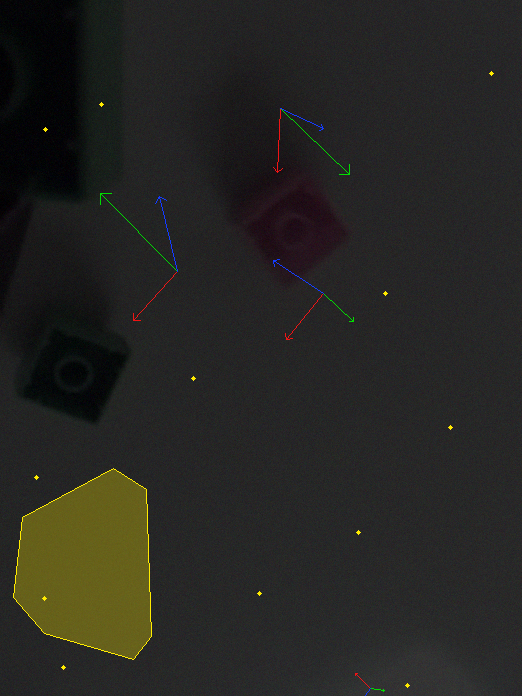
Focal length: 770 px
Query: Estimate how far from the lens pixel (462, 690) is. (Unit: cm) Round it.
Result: 44 cm
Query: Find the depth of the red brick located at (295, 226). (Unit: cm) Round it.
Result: 28 cm
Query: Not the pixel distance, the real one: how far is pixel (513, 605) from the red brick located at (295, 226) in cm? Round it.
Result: 28 cm
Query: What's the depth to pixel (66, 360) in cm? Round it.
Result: 27 cm
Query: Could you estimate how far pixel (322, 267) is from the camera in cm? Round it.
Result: 31 cm
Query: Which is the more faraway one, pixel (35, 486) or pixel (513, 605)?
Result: pixel (513, 605)
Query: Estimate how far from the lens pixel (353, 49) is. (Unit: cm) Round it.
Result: 28 cm
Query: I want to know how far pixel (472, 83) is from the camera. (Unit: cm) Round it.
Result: 31 cm
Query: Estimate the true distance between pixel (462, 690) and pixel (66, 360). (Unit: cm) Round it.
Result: 34 cm
